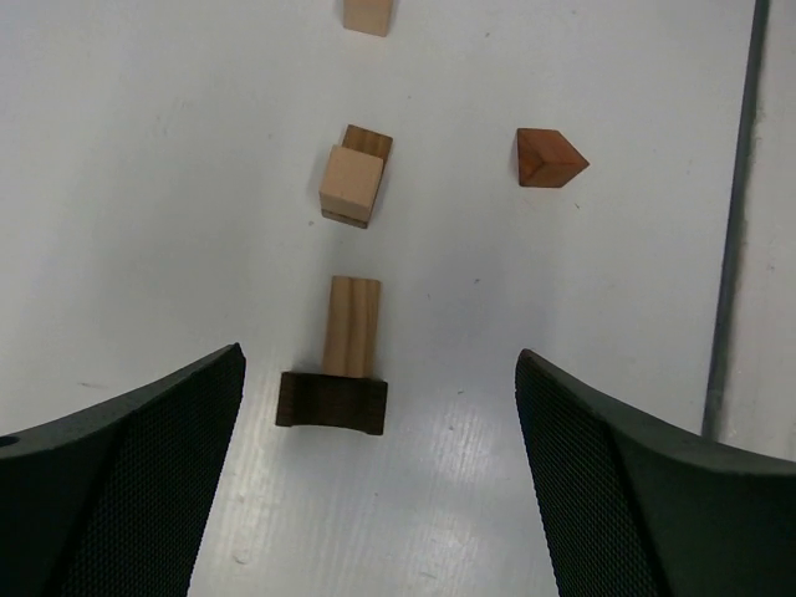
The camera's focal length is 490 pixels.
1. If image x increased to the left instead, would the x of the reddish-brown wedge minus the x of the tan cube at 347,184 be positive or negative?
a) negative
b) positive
a)
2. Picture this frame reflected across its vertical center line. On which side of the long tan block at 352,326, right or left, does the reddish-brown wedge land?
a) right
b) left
b)
